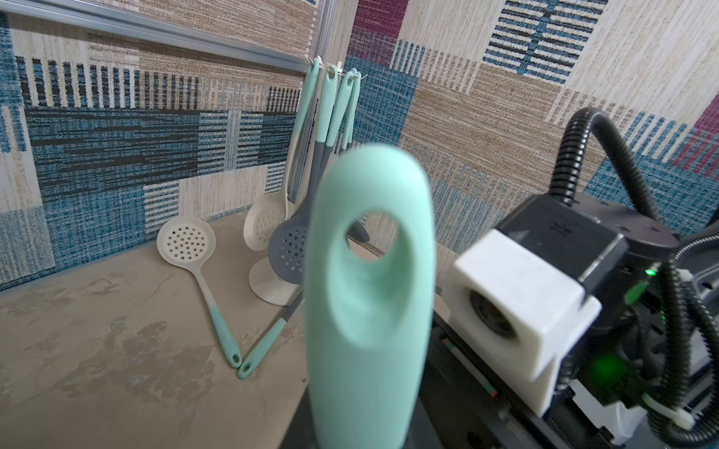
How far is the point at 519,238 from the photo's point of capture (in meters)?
0.100

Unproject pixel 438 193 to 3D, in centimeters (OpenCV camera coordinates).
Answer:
(19.5, -7.4, 70.6)

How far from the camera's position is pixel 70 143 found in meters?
0.432

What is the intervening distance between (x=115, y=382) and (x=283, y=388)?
0.211m

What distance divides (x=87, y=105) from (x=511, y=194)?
2.554 ft

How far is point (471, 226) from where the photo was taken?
2.254 feet

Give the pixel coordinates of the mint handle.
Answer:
(363,379)

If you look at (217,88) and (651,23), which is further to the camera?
(217,88)

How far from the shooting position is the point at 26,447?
12.13 inches

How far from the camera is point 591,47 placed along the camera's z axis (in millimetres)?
479

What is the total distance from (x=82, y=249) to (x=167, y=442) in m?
0.374

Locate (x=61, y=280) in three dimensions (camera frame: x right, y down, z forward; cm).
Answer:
(-47.3, 8.2, 46.1)

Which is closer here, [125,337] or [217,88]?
[125,337]

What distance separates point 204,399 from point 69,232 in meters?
0.362

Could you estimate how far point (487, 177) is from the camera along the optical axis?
0.634 meters

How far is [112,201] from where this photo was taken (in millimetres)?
521

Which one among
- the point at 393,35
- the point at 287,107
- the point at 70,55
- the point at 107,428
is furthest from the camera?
the point at 287,107

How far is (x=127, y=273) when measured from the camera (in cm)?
50.9
